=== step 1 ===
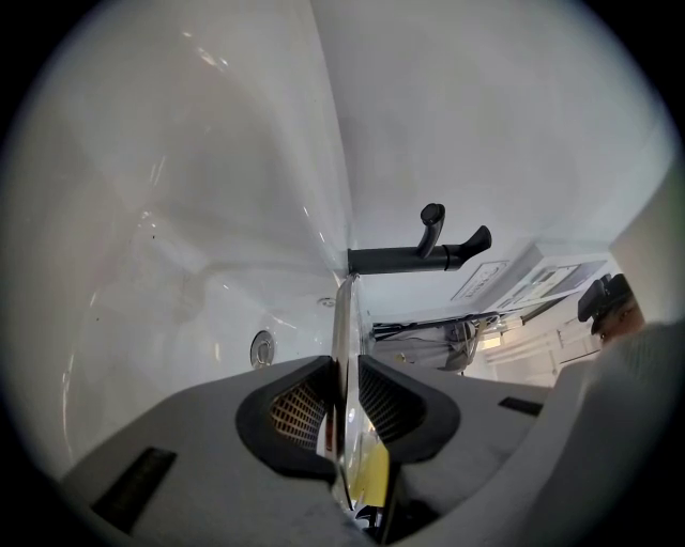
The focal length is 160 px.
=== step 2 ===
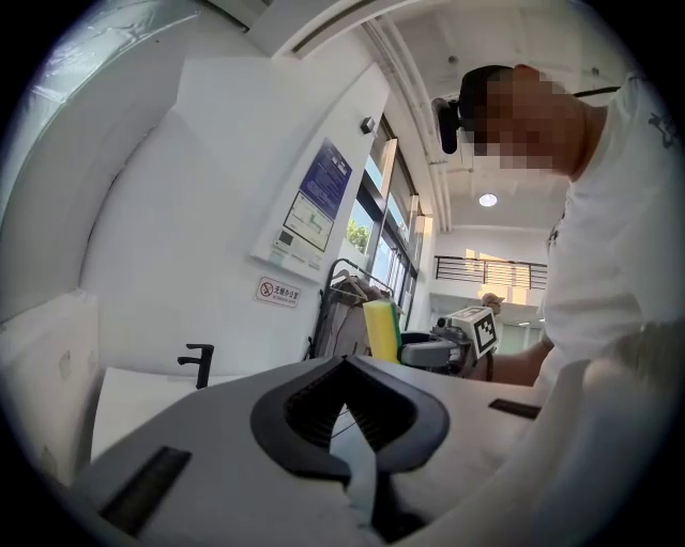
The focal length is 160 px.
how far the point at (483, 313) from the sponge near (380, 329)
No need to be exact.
Approx. 7 in.
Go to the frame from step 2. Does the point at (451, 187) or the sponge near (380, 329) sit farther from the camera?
The point at (451, 187).
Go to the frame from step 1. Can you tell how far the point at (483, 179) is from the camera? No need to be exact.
Approx. 8 in.
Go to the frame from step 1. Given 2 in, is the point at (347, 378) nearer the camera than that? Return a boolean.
False
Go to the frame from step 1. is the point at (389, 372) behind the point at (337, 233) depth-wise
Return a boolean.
False
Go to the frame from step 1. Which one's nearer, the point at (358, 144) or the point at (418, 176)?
The point at (358, 144).
